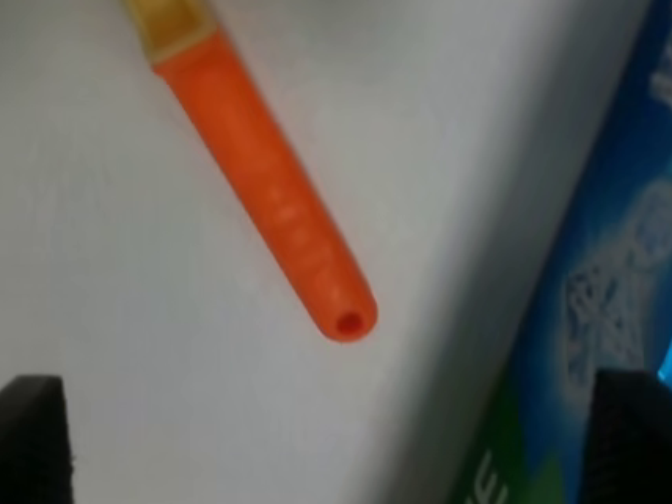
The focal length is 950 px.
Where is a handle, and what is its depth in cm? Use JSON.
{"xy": [272, 200], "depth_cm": 19.3}
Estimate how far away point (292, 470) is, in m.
0.224
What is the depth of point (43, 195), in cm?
19.7
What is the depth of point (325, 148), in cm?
20.1
